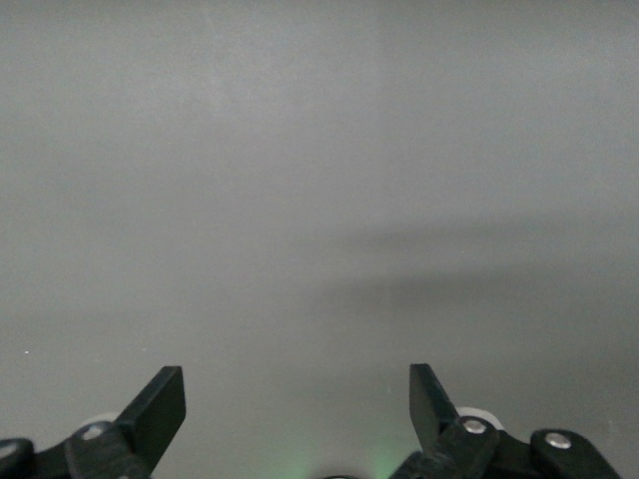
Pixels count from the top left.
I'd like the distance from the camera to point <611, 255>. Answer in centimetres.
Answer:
54.8cm
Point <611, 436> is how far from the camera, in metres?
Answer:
0.625m
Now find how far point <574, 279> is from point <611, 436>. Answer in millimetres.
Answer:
288mm
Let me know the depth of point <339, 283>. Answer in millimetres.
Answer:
566mm
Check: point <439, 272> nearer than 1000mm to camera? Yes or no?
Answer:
yes
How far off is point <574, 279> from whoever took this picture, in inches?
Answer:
22.0in
